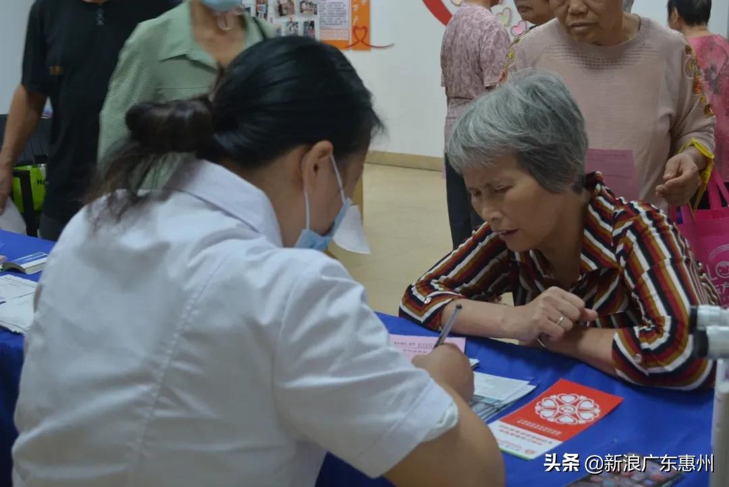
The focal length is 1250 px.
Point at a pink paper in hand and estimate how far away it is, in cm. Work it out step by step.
Pixel: (421, 344)
Edges: (391, 342), (465, 343)
Apparent size = sqrt((465 - 391)^2 + (343 - 342)^2) = 74 px
Real size ≈ 13.1 cm
Depth = focal length * real size / apparent size = 1250 * 13.1 / 74 = 221.3 cm
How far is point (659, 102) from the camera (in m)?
2.62
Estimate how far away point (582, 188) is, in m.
2.27
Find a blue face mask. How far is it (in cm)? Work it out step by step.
Pixel: (312, 236)
Edges: (309, 248), (341, 177)
Apparent size = sqrt((341 - 309)^2 + (248 - 177)^2) = 78 px
Real size ≈ 10.7 cm
Depth = focal length * real size / apparent size = 1250 * 10.7 / 78 = 171.5 cm
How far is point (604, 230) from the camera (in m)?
2.19
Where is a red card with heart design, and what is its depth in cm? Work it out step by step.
Pixel: (552, 419)
Edges: (499, 442), (622, 398)
Apparent size = sqrt((622 - 499)^2 + (442 - 398)^2) = 131 px
Real size ≈ 19.9 cm
Depth = focal length * real size / apparent size = 1250 * 19.9 / 131 = 189.9 cm
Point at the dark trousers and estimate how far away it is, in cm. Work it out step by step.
Pixel: (459, 207)
Edges: (446, 156), (465, 239)
Apparent size = sqrt((465 - 446)^2 + (239 - 156)^2) = 85 px
Real size ≈ 26.2 cm
Depth = focal length * real size / apparent size = 1250 * 26.2 / 85 = 385.3 cm
